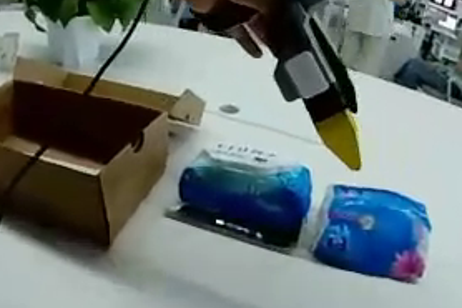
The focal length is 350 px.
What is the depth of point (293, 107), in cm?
74.2
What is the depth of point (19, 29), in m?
0.986
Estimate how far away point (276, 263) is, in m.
0.363
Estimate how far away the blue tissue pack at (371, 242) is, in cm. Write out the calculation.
Physical size ≈ 9.9 cm
Edges: (365, 275), (381, 190)
Size in the image = √((381 - 365)² + (275 - 190)²) = 86 px
Depth = focal length × physical size / size in the image = 350 × 9.9 / 86 = 40.3 cm
